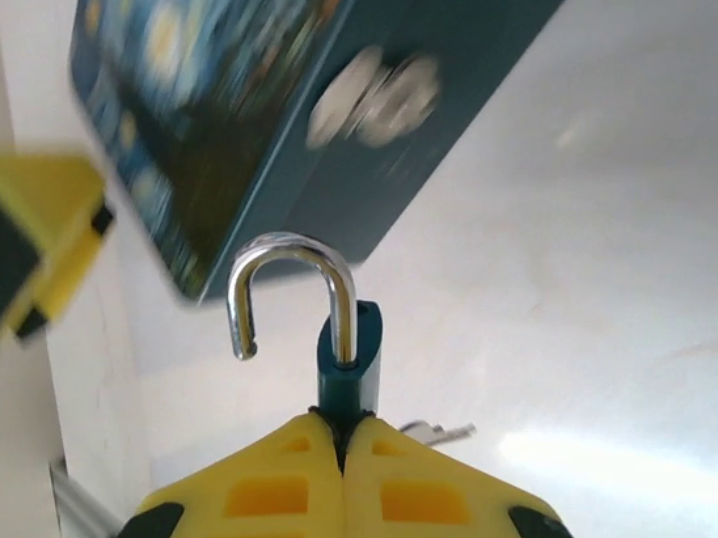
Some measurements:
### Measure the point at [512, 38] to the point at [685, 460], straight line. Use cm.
approx 12.1cm

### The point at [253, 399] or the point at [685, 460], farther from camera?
The point at [253, 399] lies farther out.

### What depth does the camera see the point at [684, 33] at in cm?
It's roughly 12.4cm from the lens.

